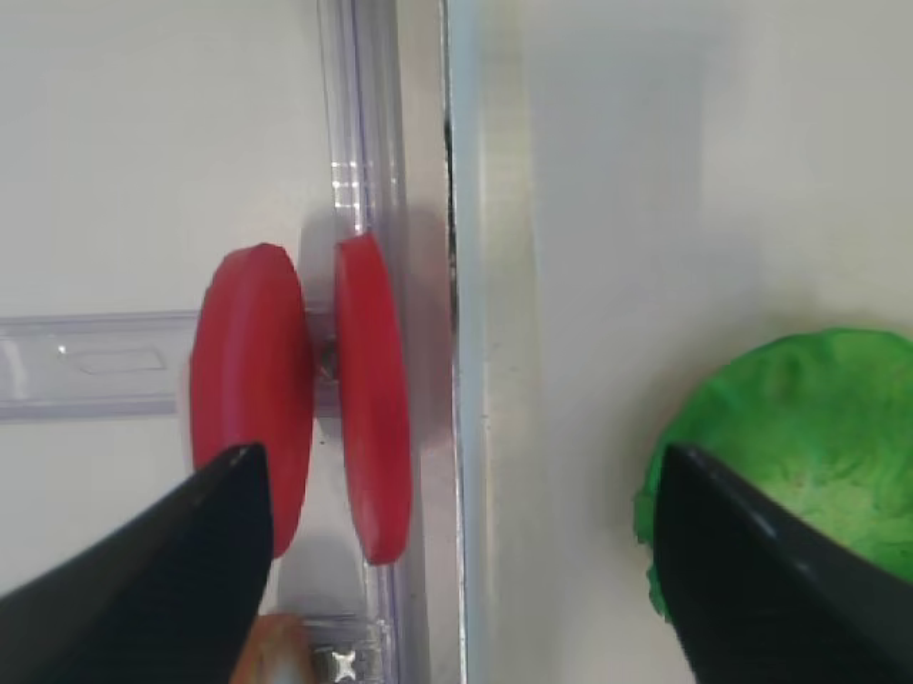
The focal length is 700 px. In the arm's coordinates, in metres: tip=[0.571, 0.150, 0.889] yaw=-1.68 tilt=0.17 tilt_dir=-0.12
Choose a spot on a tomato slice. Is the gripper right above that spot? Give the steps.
Tomato slice: pixel (373, 374)
Going straight down, the gripper lands at: (457, 330)
Error right in the image: about -0.019 m
Error up in the image: about 0.009 m, ignoring height (the point only appears below the landing spot because of the viewpoint)
Image right, in the arm's axes = (cos(yaw), sin(yaw)) = (cos(-1.68), sin(-1.68)) = (-0.109, -0.994)
Image up, in the arm's axes = (-sin(yaw), cos(yaw)) = (0.994, -0.109)
Move = error right * image right + error up * image up = -0.019 * (-0.109, -0.994) + 0.009 * (0.994, -0.109) = (0.011, 0.018) m
Target = tip + move = (0.571, 0.150) + (0.011, 0.018) = (0.582, 0.168) m
Distance to move = sqrt(0.011^2 + 0.018^2) = 0.021 m
Lined up (within 0.02 m)? 0.021 >= 0.02, so no
